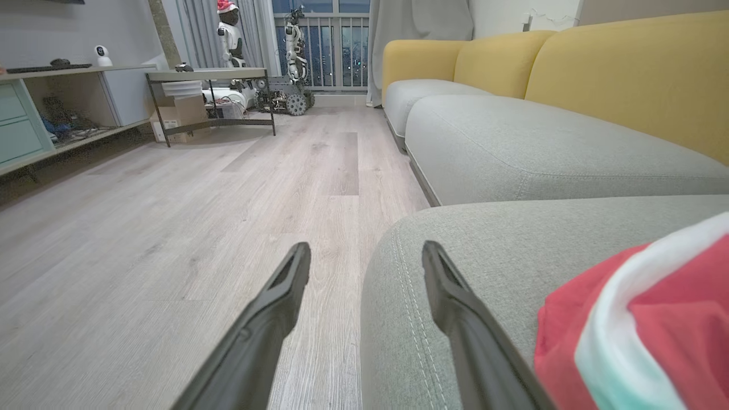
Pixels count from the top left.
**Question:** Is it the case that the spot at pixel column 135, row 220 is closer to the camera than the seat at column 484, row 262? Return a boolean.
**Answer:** False

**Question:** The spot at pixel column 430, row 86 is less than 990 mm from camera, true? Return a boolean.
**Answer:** False

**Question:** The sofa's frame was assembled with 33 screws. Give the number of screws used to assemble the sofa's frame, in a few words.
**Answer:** 33 screws

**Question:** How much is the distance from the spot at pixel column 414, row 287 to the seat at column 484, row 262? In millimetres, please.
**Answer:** Best guess: 66 mm.

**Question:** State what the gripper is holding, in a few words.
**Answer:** Nothing; its jaws are open.

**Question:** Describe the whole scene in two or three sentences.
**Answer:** A living room with a pale wood floor has a long grey and yellow sofa on the right, with red and white fabric lying on its near end. On the left are a low cabinet and a small table, and robots stand at the far end near a curtained window. The two dark jaws of an open gripper reach into the view from the bottom.

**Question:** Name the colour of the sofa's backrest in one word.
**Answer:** Yellow

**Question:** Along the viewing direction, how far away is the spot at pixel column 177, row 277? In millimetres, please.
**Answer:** The depth is 763 mm.

